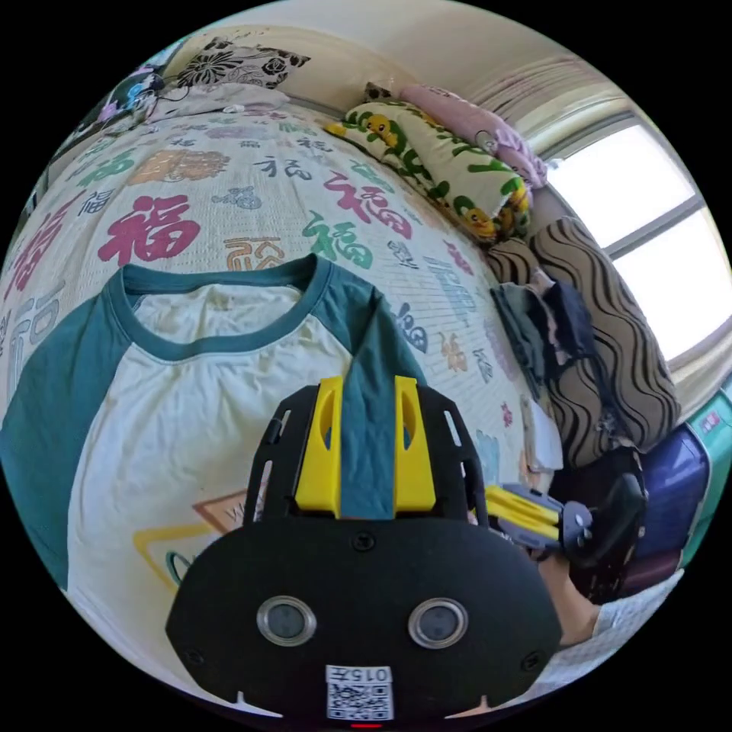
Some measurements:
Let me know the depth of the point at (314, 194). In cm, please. 34.4 cm
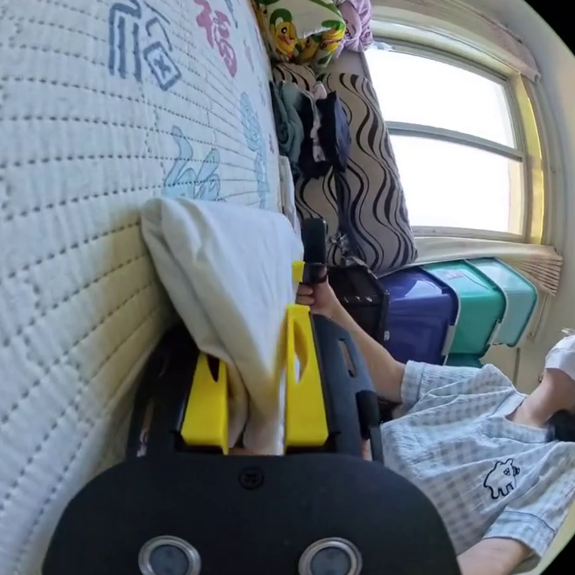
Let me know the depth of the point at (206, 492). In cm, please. 3.7 cm
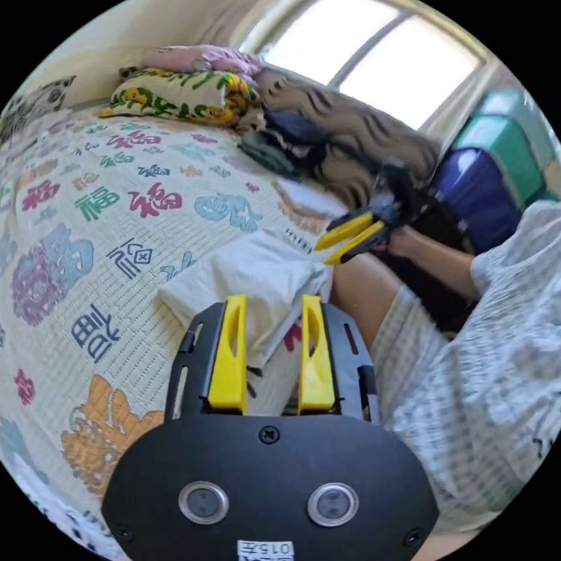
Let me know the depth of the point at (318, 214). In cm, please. 80.6 cm
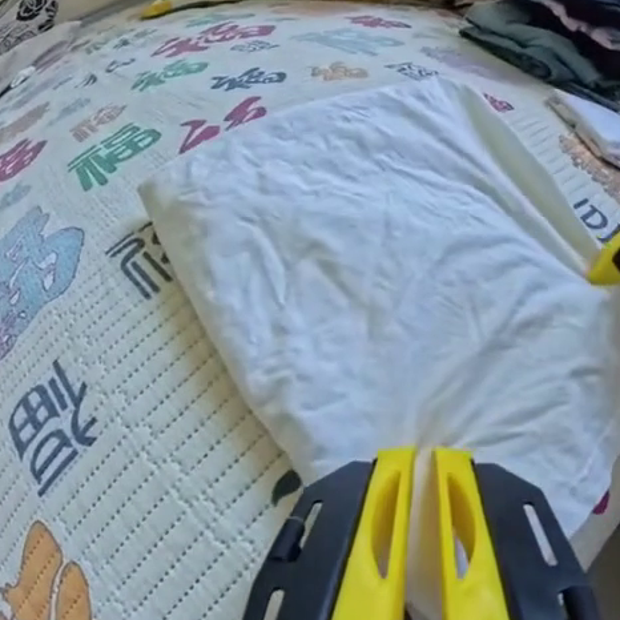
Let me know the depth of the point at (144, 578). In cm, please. 18.2 cm
